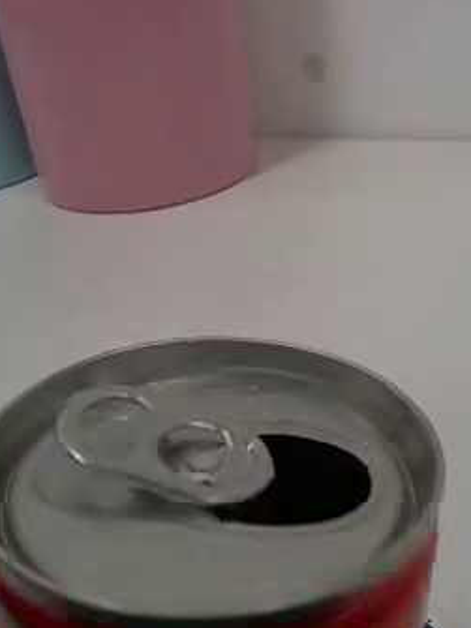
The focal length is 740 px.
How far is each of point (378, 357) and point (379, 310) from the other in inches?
1.44

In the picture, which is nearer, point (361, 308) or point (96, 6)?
point (361, 308)

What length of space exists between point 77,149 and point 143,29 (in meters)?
0.080

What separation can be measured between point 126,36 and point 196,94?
5.1 centimetres

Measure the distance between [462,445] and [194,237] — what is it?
21.9cm

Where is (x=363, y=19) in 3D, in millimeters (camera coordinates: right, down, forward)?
(83, -191, 504)

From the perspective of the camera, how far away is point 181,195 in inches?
18.09

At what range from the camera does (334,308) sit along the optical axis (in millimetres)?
325

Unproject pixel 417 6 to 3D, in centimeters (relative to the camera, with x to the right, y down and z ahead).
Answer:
(11.4, -19.3, 48.7)

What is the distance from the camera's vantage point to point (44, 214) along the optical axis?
1.568 ft

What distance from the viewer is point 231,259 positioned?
38.2cm

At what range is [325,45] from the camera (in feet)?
1.712

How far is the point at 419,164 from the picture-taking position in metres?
0.475

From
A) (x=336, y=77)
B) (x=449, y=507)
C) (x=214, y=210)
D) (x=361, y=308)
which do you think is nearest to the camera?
(x=449, y=507)

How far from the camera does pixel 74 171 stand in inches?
18.00

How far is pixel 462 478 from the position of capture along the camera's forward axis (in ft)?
0.728

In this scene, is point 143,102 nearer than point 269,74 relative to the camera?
Yes

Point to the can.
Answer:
(209,533)
